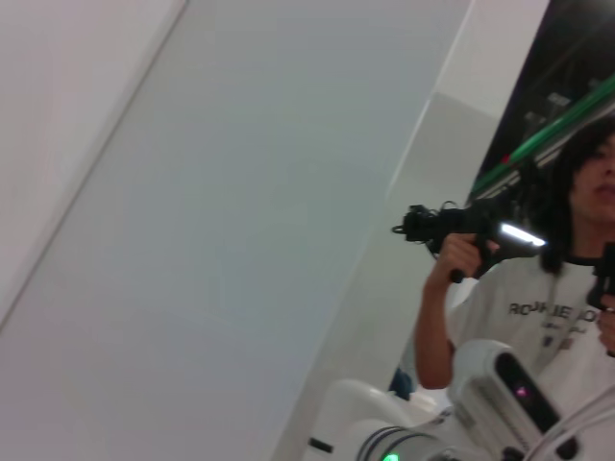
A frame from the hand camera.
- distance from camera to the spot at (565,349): 101.9 centimetres
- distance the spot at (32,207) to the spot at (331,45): 44.4 centimetres
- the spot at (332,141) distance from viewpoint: 79.7 centimetres
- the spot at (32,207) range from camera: 67.0 centimetres
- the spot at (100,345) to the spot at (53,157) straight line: 23.5 centimetres
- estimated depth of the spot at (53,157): 66.2 centimetres
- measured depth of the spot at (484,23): 189.6 centimetres
